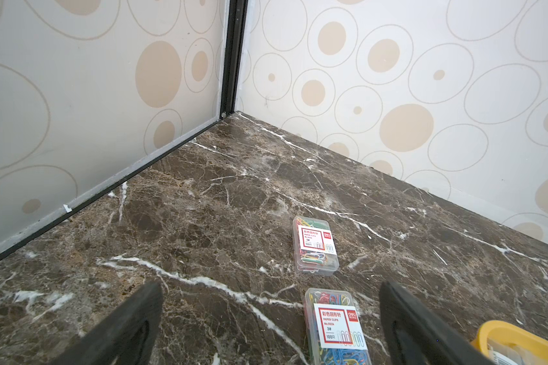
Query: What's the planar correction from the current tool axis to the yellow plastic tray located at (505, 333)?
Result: Right by 22.5 centimeters and down by 13.4 centimeters.
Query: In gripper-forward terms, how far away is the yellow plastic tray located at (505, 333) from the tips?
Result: 5.6 centimeters.
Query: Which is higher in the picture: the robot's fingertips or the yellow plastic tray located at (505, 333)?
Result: The robot's fingertips.
